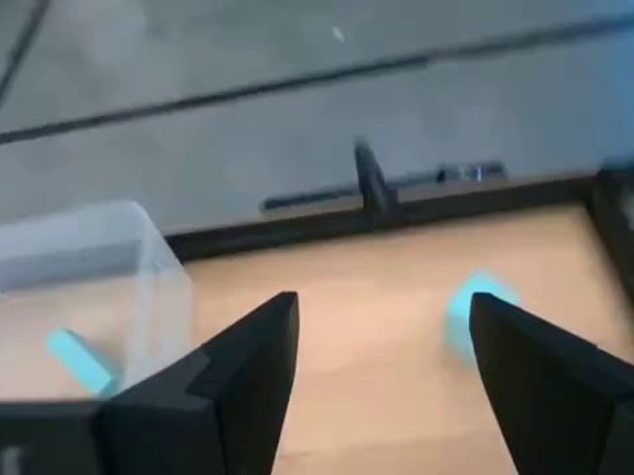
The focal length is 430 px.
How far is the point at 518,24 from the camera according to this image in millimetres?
1737

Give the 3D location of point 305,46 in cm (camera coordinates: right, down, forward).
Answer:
(-4.7, -86.1, 192.5)

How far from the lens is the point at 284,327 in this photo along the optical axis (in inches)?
3.39

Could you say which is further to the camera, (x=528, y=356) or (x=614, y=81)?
(x=614, y=81)

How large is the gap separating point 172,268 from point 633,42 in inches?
79.36

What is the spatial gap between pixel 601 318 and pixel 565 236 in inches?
2.64

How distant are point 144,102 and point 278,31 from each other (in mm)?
694

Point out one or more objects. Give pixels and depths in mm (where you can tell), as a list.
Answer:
- wooden table (353,297): 322 mm
- mint teal-green block (461,317)
- clear plastic tray (75,285)

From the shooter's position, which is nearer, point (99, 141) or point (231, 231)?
point (231, 231)

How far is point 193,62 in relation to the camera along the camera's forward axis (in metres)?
2.024

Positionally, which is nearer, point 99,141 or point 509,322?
point 509,322

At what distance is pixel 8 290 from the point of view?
1.286 ft

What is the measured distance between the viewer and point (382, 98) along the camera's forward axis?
1669mm

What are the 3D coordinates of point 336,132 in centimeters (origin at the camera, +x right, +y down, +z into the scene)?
(7.5, -39.6, 160.8)

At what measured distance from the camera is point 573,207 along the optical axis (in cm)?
32.3

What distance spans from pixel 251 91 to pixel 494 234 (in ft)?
5.488

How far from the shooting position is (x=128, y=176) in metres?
1.685

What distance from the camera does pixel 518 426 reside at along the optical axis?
8.1cm
